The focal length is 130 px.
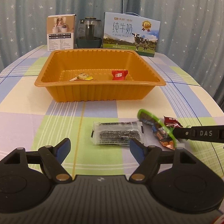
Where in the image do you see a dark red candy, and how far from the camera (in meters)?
[172, 123], 0.238 meters

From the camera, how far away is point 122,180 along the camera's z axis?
59 mm

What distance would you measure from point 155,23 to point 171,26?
27.8 cm

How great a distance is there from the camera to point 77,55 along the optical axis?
35.7 cm

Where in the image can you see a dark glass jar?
[89,34]

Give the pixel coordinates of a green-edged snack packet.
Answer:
(155, 124)

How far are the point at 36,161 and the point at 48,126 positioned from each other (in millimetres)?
148

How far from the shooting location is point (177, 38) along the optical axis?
711mm

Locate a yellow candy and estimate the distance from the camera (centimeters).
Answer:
[83, 77], 33.0 centimeters

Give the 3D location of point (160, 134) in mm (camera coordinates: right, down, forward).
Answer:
(84, 38, 209)

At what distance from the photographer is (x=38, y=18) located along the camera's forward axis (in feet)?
1.812

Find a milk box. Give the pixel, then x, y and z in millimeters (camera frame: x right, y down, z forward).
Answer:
(131, 34), at (99, -362, 524)

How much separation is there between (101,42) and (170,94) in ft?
1.366

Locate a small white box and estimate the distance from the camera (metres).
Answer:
(60,32), 0.476 metres

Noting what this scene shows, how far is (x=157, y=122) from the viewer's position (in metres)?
0.213

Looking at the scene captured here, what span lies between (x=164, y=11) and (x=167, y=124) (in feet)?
2.545

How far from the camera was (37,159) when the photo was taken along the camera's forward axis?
0.078 meters

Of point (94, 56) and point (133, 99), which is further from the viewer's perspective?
point (94, 56)

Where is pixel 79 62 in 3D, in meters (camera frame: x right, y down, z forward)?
(-0.100, -0.155, 0.370)

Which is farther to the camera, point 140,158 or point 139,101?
point 139,101

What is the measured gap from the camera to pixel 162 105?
0.306 m

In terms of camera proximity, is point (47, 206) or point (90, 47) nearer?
point (47, 206)

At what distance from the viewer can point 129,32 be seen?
1.688ft
